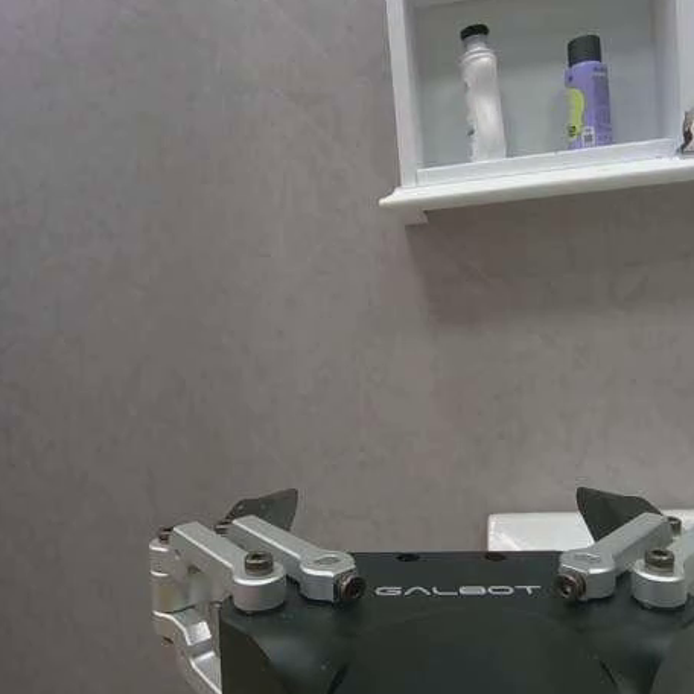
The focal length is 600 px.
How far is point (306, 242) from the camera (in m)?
0.76
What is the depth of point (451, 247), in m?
0.72
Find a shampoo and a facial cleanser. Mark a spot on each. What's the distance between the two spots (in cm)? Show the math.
Shampoo: at (586, 92), depth ≈ 61.0 cm
Facial cleanser: at (484, 95), depth ≈ 62.6 cm
Gap in the image plane ≈ 10.3 cm
Depth gap = 62.6 - 61.0 = 1.6 cm
Straight-line distance = √(gap in the image plane² + depth gap²) = √(10.3² + 1.6²) = 10.4 cm
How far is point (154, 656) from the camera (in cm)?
86.4
